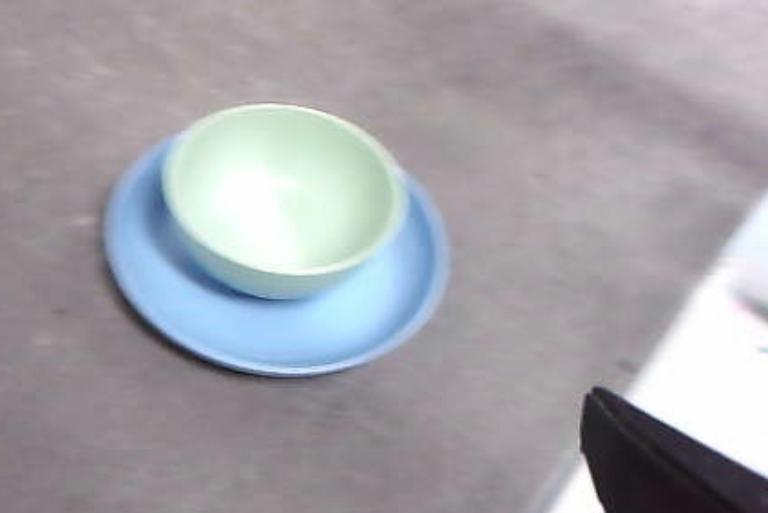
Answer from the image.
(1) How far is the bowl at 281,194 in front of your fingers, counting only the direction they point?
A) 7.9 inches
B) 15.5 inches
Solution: B) 15.5 inches
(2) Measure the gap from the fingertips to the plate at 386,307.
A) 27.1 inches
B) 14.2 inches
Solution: B) 14.2 inches
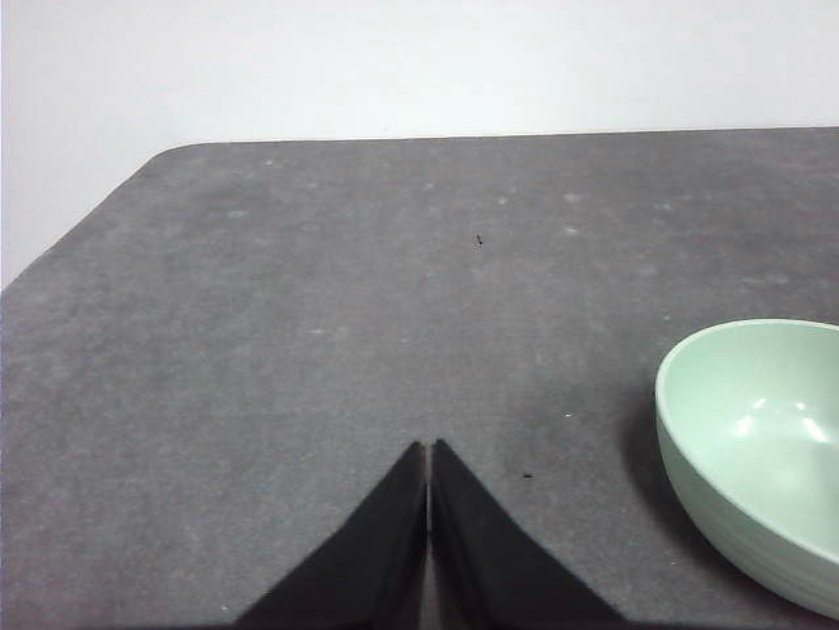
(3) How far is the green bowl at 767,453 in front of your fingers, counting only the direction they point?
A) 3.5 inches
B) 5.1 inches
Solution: B) 5.1 inches
